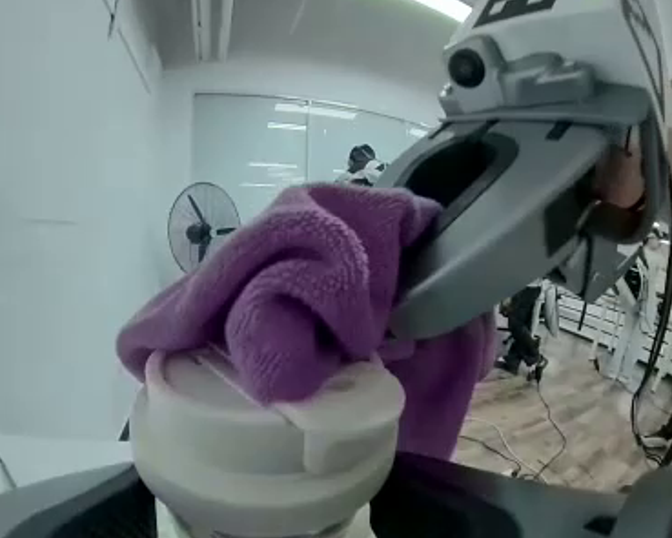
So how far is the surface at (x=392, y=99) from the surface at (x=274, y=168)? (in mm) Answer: It's about 1592 millimeters.
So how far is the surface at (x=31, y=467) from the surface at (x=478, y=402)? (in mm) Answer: It's about 2400 millimeters.
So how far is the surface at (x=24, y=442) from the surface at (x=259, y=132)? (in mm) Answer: It's about 2797 millimeters.
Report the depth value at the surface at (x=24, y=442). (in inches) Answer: Roughly 5.9 inches.
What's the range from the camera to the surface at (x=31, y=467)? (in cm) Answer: Its depth is about 12.4 centimeters.
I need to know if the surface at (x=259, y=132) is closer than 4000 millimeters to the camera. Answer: yes
